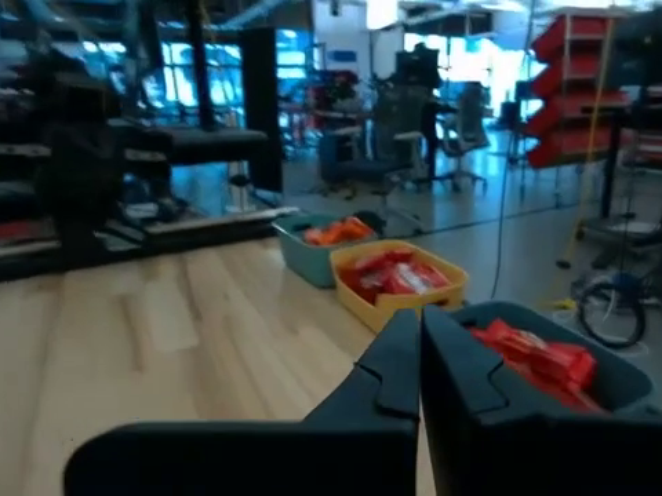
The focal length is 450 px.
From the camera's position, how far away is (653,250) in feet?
9.36

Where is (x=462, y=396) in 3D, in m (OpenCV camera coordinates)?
(0.019, 0.022, 0.064)

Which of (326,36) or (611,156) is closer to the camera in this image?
(611,156)

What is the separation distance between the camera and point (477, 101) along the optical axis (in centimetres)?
432.9

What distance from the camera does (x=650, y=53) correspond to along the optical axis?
8.676 ft

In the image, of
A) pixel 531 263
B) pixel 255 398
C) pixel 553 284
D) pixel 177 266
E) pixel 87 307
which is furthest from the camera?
pixel 531 263

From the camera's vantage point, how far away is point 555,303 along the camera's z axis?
2.31m

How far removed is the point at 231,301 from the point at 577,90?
382.5 cm

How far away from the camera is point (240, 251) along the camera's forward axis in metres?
0.74

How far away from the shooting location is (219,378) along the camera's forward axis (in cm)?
40.9

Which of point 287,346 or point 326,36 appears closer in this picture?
point 287,346

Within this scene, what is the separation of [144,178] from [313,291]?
0.846 feet

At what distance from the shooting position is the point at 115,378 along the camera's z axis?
41.9cm

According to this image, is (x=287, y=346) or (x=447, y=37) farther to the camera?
(x=447, y=37)

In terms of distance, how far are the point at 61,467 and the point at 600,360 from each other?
15.22 inches

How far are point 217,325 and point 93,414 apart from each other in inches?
6.06

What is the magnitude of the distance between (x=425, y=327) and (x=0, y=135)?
0.56 meters

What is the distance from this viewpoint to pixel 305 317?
1.683ft

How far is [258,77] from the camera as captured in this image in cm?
220.3

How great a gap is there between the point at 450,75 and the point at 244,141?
400.7cm

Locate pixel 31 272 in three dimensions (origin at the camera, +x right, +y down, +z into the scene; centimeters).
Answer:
(-42.8, 3.5, 66.9)

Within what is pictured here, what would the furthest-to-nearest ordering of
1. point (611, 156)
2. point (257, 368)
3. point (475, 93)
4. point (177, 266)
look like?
point (475, 93) > point (611, 156) > point (177, 266) > point (257, 368)

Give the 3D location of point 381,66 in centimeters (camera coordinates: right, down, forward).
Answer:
(53.8, -192.5, 473.9)
